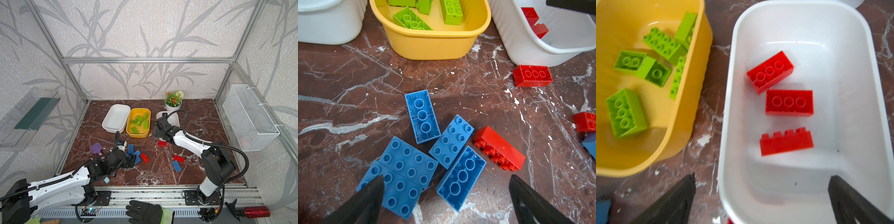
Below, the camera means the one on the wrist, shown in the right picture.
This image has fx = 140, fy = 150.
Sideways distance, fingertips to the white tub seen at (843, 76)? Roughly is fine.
12 cm to the right
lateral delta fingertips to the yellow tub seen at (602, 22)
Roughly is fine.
23 cm to the left
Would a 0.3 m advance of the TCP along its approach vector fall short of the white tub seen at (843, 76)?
no
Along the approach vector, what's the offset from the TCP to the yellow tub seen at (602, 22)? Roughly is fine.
17 cm
